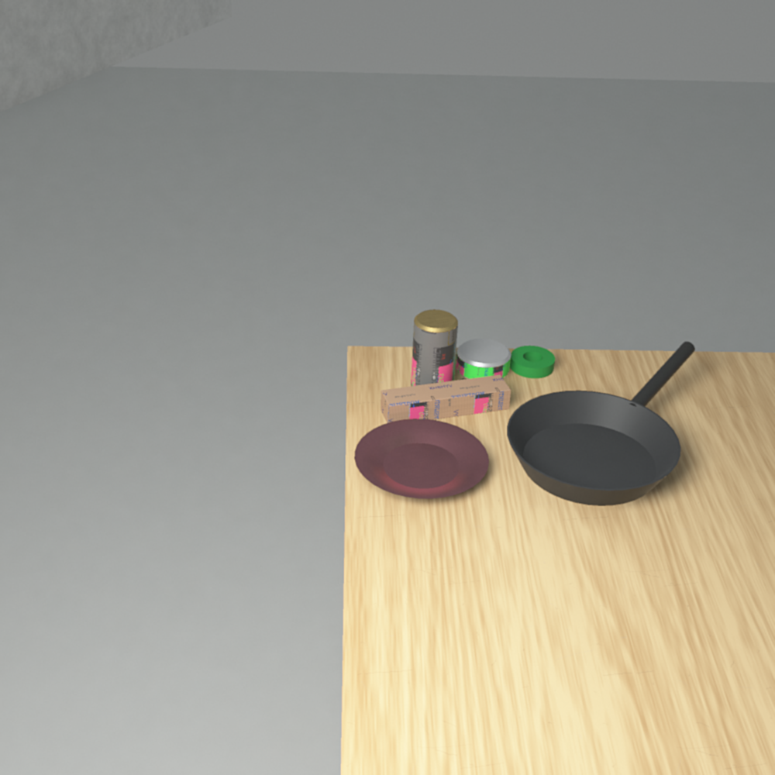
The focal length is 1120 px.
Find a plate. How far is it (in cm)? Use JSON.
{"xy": [421, 458], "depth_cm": 157.1}
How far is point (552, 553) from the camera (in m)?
1.415
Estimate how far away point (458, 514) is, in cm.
147.6
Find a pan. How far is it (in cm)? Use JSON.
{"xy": [597, 441], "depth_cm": 161.9}
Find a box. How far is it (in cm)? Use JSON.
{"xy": [446, 399], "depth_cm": 164.5}
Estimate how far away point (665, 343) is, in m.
3.563
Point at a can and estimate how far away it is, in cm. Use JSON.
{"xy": [434, 347], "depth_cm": 165.7}
